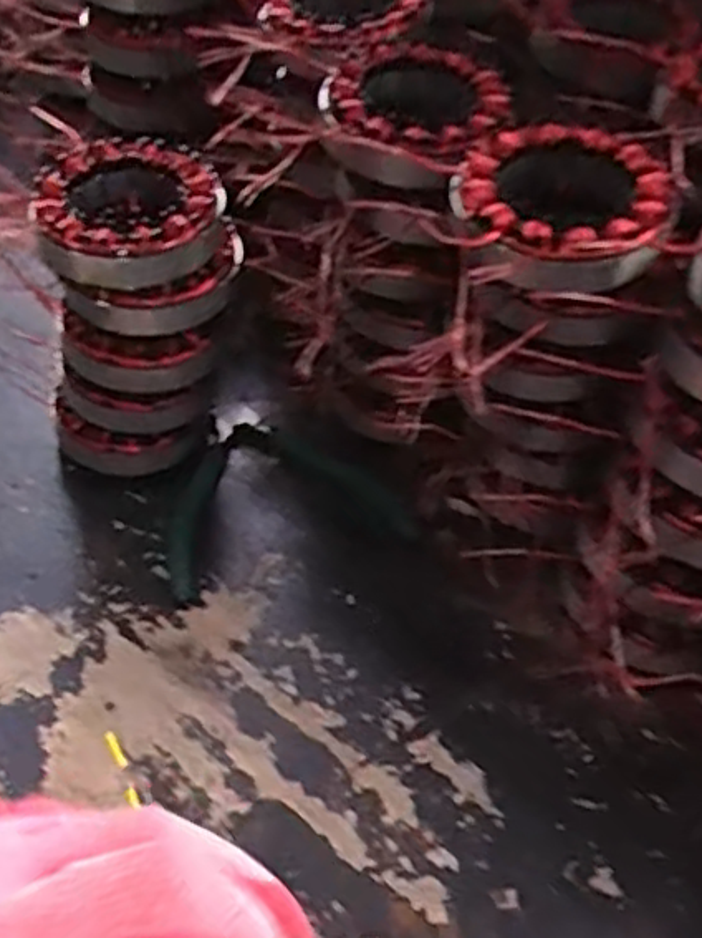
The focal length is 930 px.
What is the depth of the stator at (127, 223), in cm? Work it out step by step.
Edge pixels: (29, 210), (226, 210)
Real size ≈ 9.4 cm
Size in the image = 226 - 29 = 197 px
Distance from the camera = focal length * real size / size in the image = 930 * 9.4 / 197 = 44.4 cm
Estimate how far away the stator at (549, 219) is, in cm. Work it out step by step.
Edge pixels: (450, 205), (674, 205)
Real size ≈ 9.4 cm
Size in the image = 674 - 450 = 224 px
Distance from the camera = focal length * real size / size in the image = 930 * 9.4 / 224 = 39.0 cm
